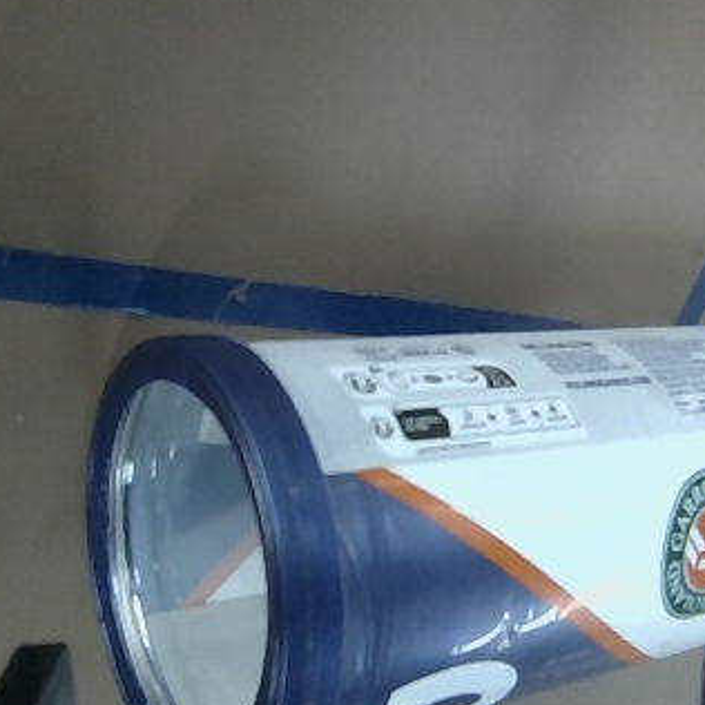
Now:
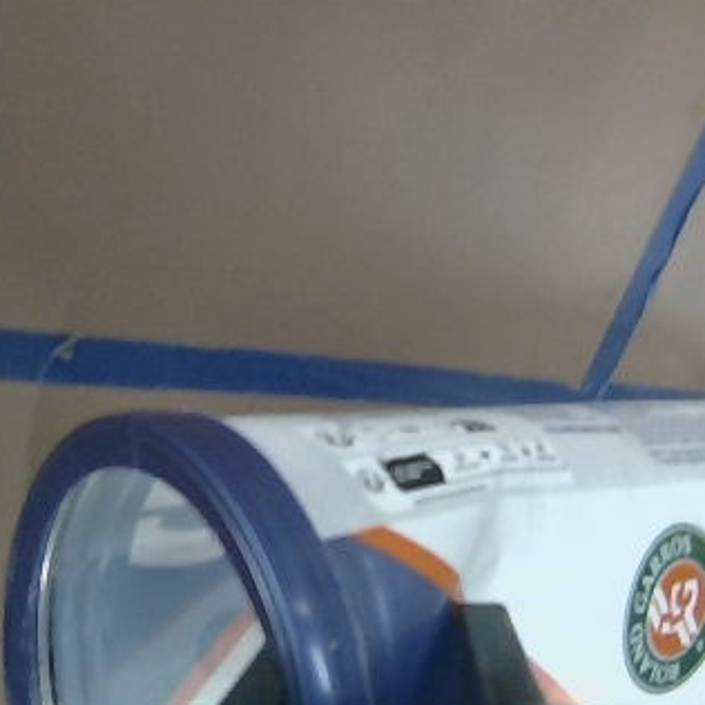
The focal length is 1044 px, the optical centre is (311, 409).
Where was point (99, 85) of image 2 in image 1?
[293, 50]
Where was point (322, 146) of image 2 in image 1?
[470, 110]
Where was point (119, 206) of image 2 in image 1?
[297, 161]
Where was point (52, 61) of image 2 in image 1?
[257, 27]
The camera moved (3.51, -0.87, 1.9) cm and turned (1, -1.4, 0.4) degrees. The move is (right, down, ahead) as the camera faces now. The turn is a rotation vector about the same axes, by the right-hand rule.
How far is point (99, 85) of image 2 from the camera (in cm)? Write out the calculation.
Match in image 1: (293, 50)
Lens distortion: small
With the camera's turn undone = (293, 50) rotated by (-1, 1.4, -0.4) degrees = (316, 70)
Shift in x = 316 - 99 = 217 px
Pixels from centre = 316 - 311 = 5 px
Depth = (focal length * move right - pixels from centre * move ahead) / shift = (1044 * 3.51 - 5 * 1.9) / 217 = (3664.44 - 9.5) / 217 = 3654.94 / 217 = 16.8 cm
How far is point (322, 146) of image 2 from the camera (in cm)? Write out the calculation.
Match in image 1: (470, 110)
Lens distortion: small
With the camera's turn undone = (470, 110) rotated by (-1, 1.4, -0.4) degrees = (493, 127)
Shift in x = 493 - 322 = 171 px
Pixels from centre = 493 - 311 = 182 px
Depth = (focal length * move right - pixels from centre * move ahead) / shift = (1044 * 3.51 - 182 * 1.9) / 171 = (3664.44 - 345.8) / 171 = 3318.64 / 171 = 19.4 cm
